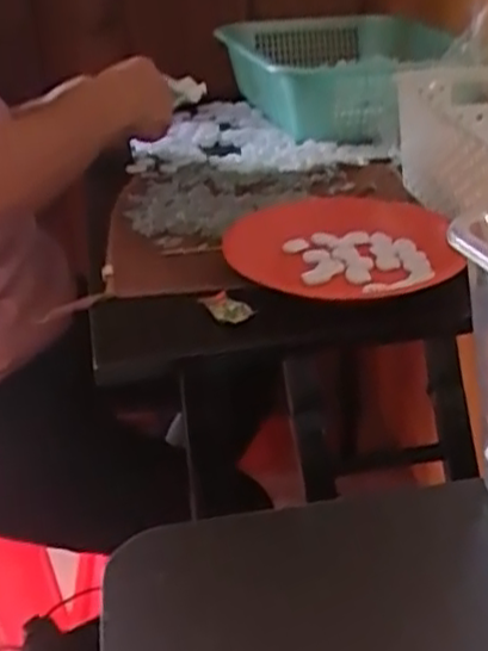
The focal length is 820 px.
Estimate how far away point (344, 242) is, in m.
0.660
